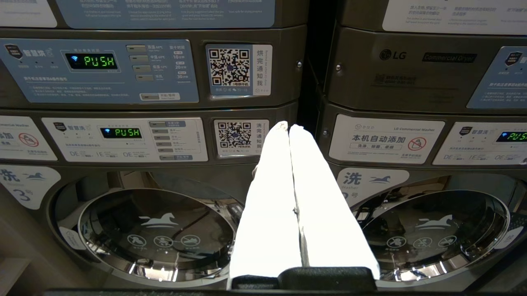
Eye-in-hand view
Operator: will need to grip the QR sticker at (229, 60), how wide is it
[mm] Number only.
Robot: 62
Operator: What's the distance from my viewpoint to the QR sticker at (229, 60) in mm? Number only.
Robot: 412
